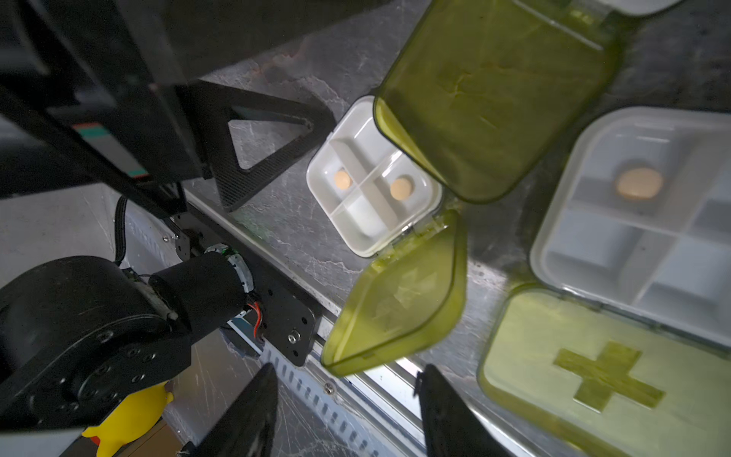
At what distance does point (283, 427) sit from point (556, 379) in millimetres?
137

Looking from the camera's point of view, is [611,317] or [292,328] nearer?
[611,317]

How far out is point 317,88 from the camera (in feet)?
0.523

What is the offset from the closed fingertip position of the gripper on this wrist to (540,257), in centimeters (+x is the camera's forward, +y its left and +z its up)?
(1.3, -7.9, 3.9)

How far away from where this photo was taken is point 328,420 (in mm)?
243

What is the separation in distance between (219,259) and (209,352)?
18.8 centimetres

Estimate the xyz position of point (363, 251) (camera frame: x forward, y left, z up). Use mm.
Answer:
(150, -6, -12)

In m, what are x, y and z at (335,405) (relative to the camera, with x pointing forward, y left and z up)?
(0.231, 0.014, -0.149)

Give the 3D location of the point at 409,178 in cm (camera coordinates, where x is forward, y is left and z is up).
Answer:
(12.9, -2.9, 2.4)

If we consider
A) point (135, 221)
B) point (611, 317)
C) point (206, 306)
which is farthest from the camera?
point (135, 221)

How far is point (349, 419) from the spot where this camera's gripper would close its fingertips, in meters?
0.169

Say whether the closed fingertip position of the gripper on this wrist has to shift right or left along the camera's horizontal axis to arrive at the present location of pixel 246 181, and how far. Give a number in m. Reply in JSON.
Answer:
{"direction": "left", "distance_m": 0.057}

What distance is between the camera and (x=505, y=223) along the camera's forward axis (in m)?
0.126

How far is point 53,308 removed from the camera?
0.141m

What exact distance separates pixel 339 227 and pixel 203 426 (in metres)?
0.492

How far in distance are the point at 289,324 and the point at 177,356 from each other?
0.081 metres

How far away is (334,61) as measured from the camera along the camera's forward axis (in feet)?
0.490

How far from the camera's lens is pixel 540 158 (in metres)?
0.112

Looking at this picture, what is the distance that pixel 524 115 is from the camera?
0.110 metres

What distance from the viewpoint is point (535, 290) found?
0.121 metres

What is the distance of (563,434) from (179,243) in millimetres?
343

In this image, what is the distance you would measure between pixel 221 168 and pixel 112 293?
10.9cm

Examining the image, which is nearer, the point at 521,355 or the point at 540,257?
the point at 540,257

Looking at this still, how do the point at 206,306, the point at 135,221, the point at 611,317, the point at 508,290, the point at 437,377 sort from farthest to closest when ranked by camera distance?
1. the point at 135,221
2. the point at 206,306
3. the point at 508,290
4. the point at 611,317
5. the point at 437,377

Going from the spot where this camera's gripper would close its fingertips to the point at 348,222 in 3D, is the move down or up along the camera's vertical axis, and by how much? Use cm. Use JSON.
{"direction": "up", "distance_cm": 5.4}

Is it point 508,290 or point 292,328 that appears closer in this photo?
point 508,290

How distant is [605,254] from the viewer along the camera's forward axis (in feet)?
0.321
